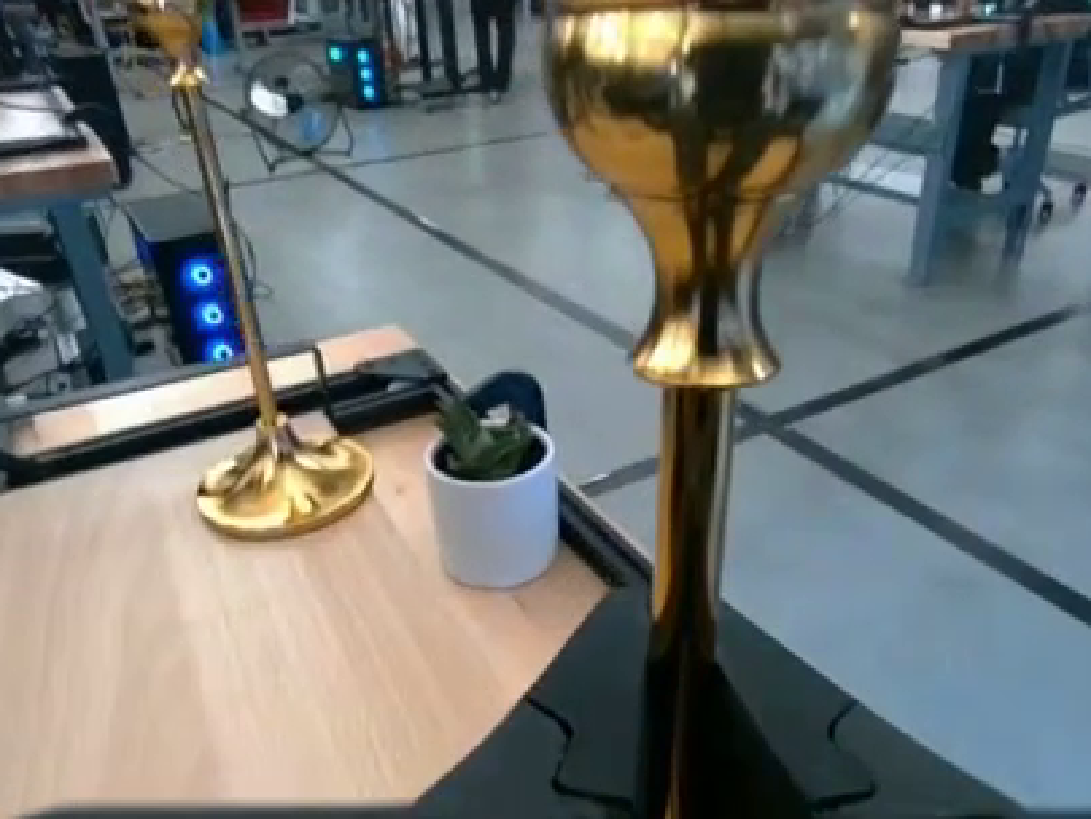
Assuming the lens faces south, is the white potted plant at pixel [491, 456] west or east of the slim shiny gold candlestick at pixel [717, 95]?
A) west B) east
B

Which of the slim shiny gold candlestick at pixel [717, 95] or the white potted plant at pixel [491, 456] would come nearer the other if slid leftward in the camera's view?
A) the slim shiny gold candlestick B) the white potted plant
A

